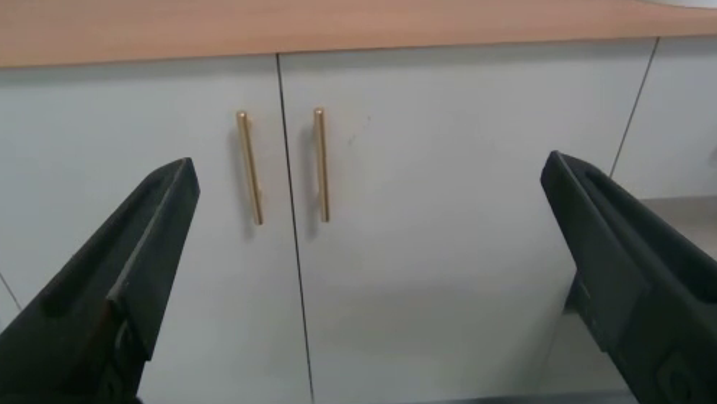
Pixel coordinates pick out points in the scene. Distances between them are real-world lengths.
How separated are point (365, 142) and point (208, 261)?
26.1 centimetres

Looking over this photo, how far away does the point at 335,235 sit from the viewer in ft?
1.992

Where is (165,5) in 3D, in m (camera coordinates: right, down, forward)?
(-0.231, -0.234, 0.544)

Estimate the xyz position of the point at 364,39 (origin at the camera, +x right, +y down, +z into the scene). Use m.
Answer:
(0.004, -0.157, 0.454)

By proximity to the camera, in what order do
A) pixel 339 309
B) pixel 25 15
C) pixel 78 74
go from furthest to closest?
pixel 339 309 > pixel 25 15 > pixel 78 74

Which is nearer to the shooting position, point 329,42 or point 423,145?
point 329,42

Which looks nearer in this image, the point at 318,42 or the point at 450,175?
the point at 318,42

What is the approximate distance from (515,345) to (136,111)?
2.184 ft

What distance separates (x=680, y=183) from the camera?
0.631m

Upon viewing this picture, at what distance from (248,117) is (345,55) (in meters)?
0.121

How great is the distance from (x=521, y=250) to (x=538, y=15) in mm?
310

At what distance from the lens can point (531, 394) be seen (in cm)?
88.2

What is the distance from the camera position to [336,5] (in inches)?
21.37

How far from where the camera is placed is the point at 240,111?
0.464m

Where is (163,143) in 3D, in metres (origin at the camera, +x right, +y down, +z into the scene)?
(-0.213, -0.063, 0.501)

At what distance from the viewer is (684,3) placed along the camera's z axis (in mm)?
513

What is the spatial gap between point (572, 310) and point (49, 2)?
84.9cm

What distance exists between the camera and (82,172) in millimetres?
511

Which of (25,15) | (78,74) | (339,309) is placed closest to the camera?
(78,74)

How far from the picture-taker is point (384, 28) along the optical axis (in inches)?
18.07

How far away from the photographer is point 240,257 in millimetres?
610

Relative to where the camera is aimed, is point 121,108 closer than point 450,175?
Yes

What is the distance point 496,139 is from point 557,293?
308 mm
